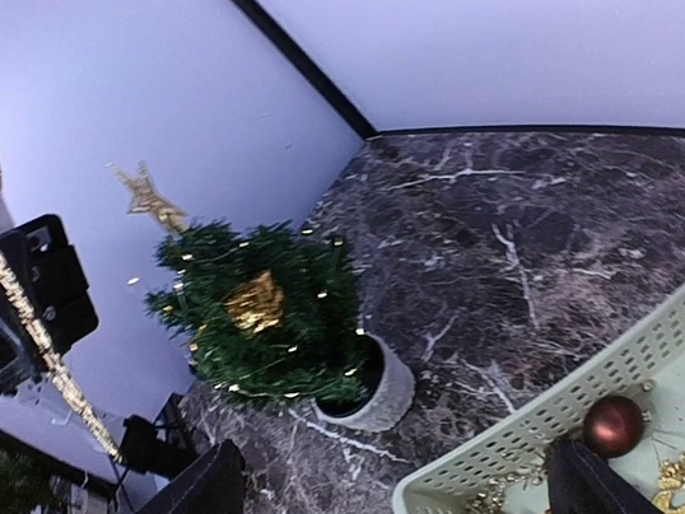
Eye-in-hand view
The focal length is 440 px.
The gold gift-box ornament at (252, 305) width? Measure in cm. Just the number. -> 4
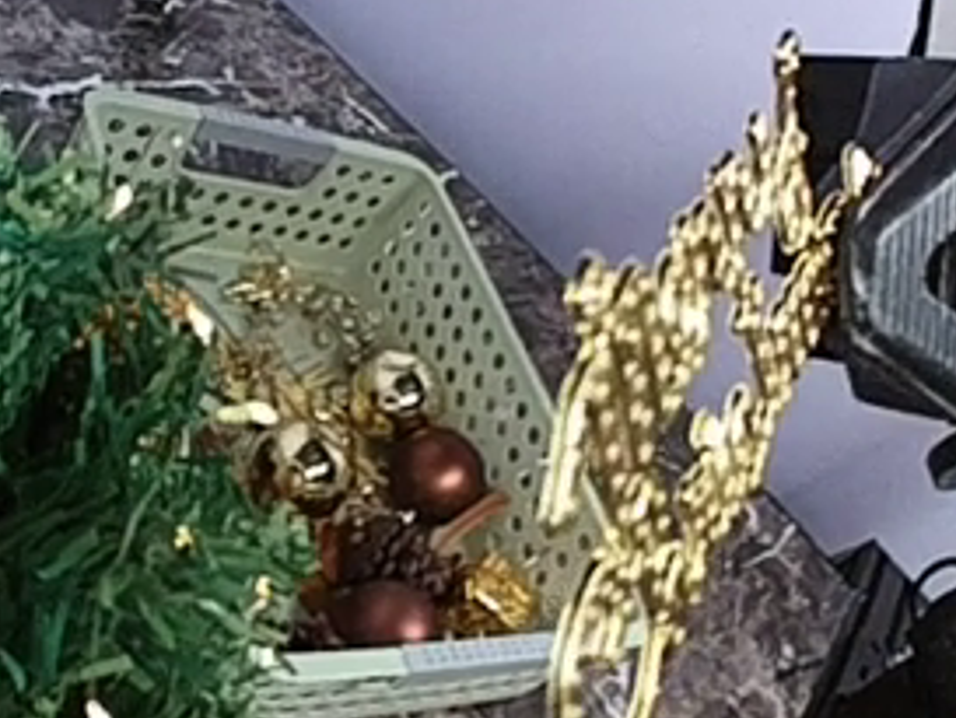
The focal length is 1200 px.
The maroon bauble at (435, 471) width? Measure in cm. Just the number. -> 5
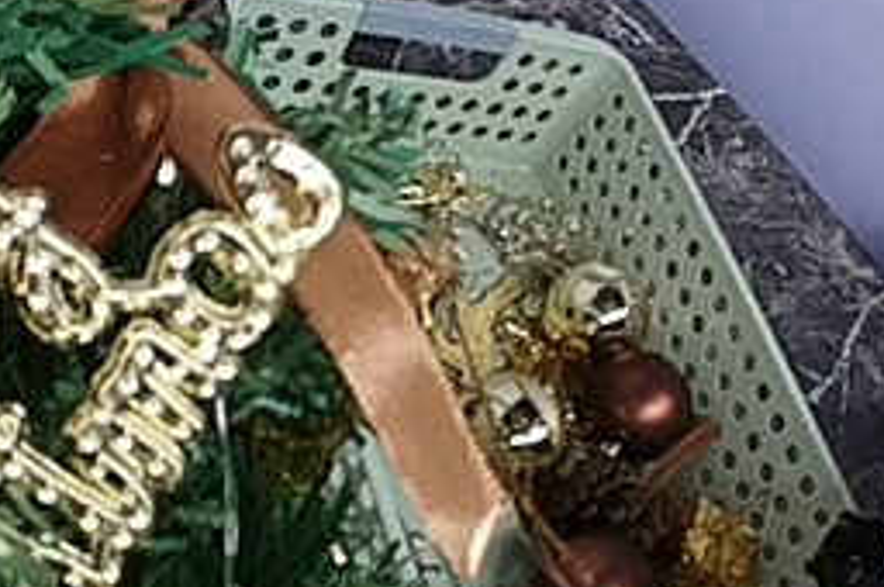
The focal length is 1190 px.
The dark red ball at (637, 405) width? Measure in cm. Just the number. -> 4
